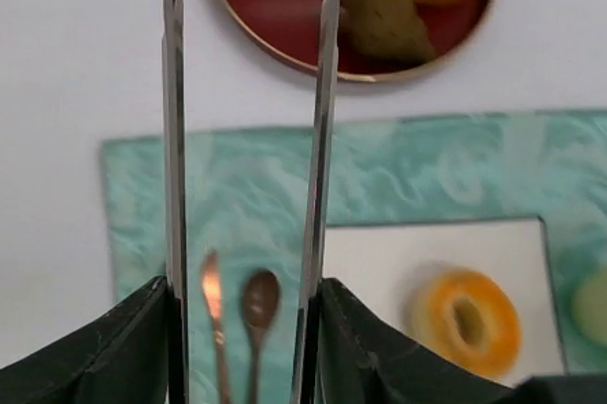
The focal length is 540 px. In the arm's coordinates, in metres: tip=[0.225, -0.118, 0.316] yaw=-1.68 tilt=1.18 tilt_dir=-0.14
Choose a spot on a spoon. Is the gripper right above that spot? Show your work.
Spoon: at (262, 293)
Where the gripper would land: (230, 356)
Offset right in the picture ≈ 0.026 m
Offset up in the picture ≈ 0.049 m
Picture right, in the arm's axes = (cos(yaw), sin(yaw)) = (cos(-1.68), sin(-1.68)) = (-0.109, -0.994)
Picture up, in the arm's axes = (-sin(yaw), cos(yaw)) = (0.994, -0.109)
Move = offset right · picture right + offset up · picture up = 0.026 · (-0.109, -0.994) + 0.049 · (0.994, -0.109) = (0.046, -0.031) m
Target = tip + move = (0.225, -0.118) + (0.046, -0.031) = (0.271, -0.149) m
Length of the move = √(0.046² + (-0.031)²) = 0.055 m
Lined up (within 0.02 m)? 0.055 ≥ 0.02, so no
